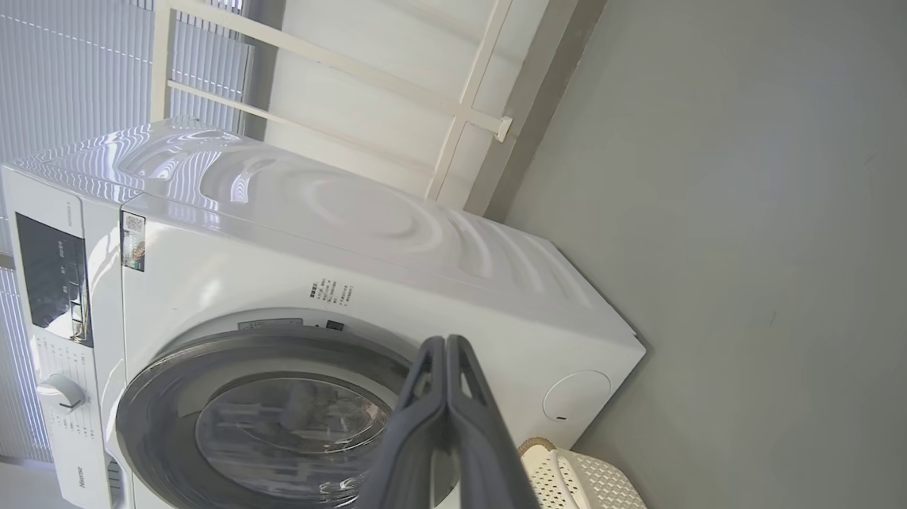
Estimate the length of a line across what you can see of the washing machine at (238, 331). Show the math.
Actual size ≈ 75.0 cm
Endpoints: (21, 307), (626, 374)
Size in pixels = √((626 − 21)² + (374 − 307)²) = 609 px
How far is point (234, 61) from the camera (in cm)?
103.0
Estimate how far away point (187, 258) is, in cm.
40.1
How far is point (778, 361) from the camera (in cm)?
39.1
